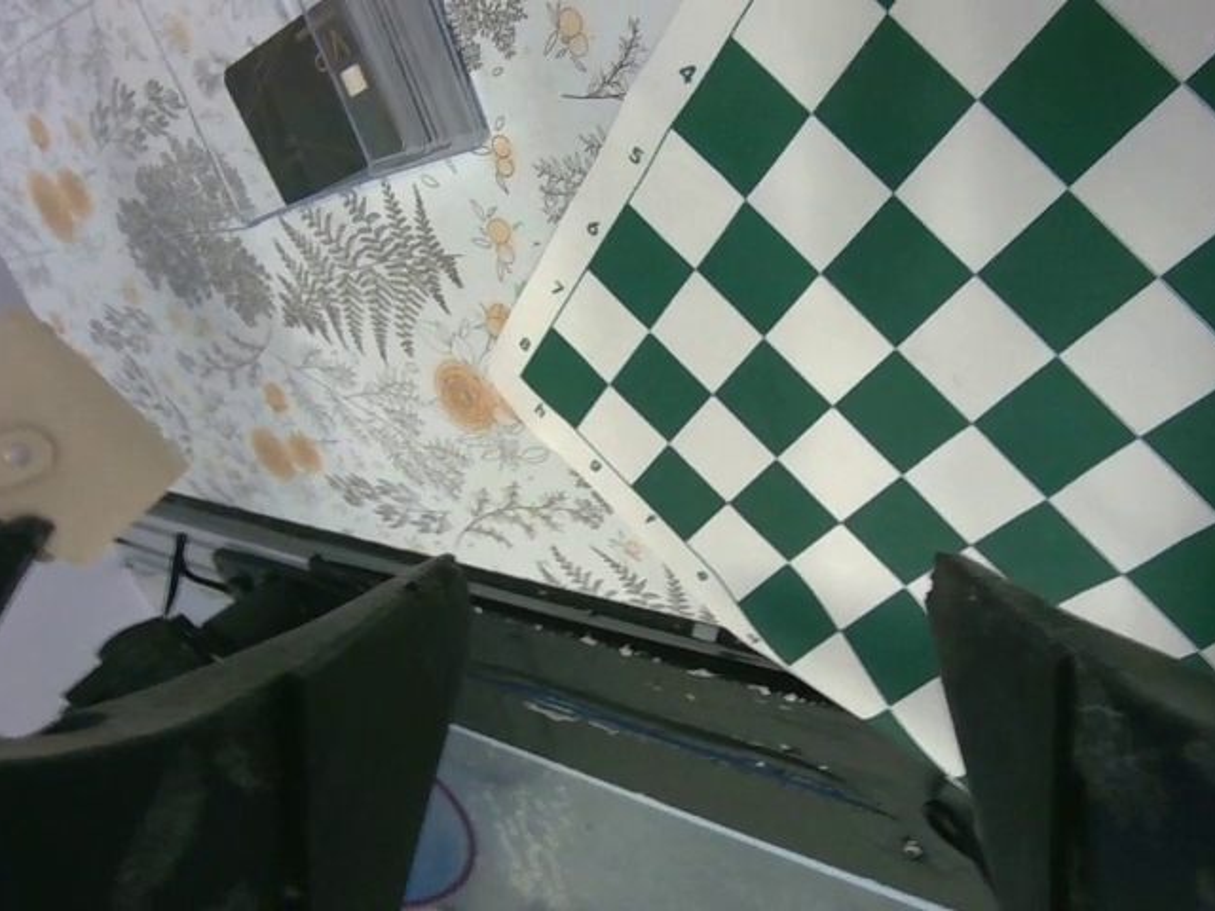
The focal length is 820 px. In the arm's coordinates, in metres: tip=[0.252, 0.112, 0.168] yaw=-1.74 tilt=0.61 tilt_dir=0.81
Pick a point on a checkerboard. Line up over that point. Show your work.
Checkerboard: pixel (1016, 283)
Where the gripper would land: (950, 293)
Offset right in the image ~ 0.020 m
Offset up in the image ~ 0.006 m
Image right, in the arm's axes = (cos(yaw), sin(yaw)) = (cos(-1.74), sin(-1.74)) = (-0.168, -0.986)
Image up, in the arm's axes = (-sin(yaw), cos(yaw)) = (0.986, -0.168)
Move = offset right * image right + offset up * image up = 0.020 * (-0.168, -0.986) + 0.006 * (0.986, -0.168) = (0.003, -0.021) m
New position = tip + move = (0.252, 0.112) + (0.003, -0.021) = (0.255, 0.091) m
Length of the move = sqrt(0.003**2 + (-0.021)**2) = 0.021 m
Lined up before moving (within 0.02 m)? 0.021 >= 0.02, so no
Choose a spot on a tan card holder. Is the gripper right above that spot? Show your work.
Tan card holder: pixel (33, 445)
Where the gripper would land: (950, 293)
Offset right in the image ~ -0.359 m
Offset up in the image ~ -0.087 m
Image right, in the arm's axes = (cos(yaw), sin(yaw)) = (cos(-1.74), sin(-1.74)) = (-0.168, -0.986)
Image up, in the arm's axes = (-sin(yaw), cos(yaw)) = (0.986, -0.168)
Move = offset right * image right + offset up * image up = -0.359 * (-0.168, -0.986) + (-0.087) * (0.986, -0.168) = (-0.025, 0.369) m
New position = tip + move = (0.252, 0.112) + (-0.025, 0.369) = (0.227, 0.481) m
Length of the move = sqrt((-0.025)**2 + 0.369**2) = 0.370 m
Lined up (within 0.02 m)? 0.370 >= 0.02, so no
